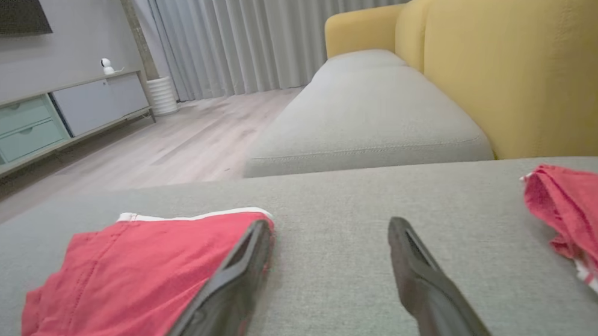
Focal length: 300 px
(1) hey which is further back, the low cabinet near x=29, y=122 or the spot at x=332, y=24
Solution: The spot at x=332, y=24.
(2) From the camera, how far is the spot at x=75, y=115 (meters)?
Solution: 2.337 meters.
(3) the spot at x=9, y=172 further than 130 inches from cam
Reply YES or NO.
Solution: NO.
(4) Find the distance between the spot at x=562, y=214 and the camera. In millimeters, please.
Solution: 198 millimeters.
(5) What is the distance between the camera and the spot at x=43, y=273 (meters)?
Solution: 0.317 meters.
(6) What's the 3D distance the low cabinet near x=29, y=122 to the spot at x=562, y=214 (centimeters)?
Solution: 264.3 centimeters.
